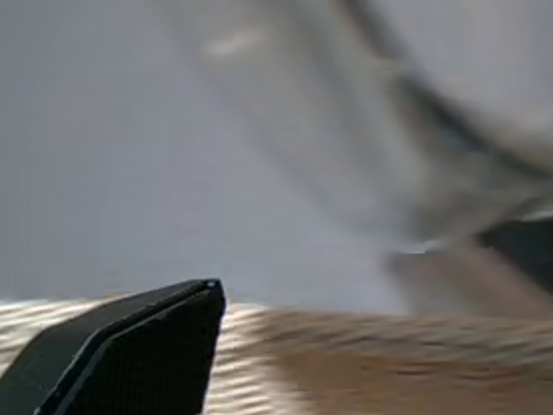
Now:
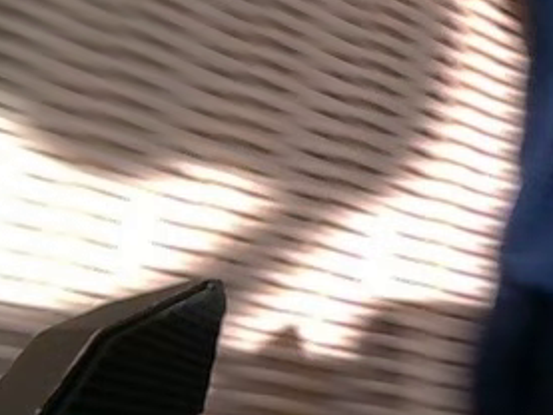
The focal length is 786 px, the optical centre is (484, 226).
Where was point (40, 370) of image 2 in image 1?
on the gripper
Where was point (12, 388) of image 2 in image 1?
on the gripper
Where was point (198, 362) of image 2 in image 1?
on the gripper
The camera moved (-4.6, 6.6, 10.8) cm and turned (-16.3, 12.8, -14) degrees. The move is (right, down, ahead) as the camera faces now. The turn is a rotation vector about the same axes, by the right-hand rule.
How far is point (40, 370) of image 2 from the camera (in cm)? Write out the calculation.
Same point in image 1: it moves with the camera, so can't triangulate
Depth ≈ 7.5 cm
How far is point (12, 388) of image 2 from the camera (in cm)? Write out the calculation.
Same point in image 1: it moves with the camera, so can't triangulate
Depth ≈ 7.3 cm
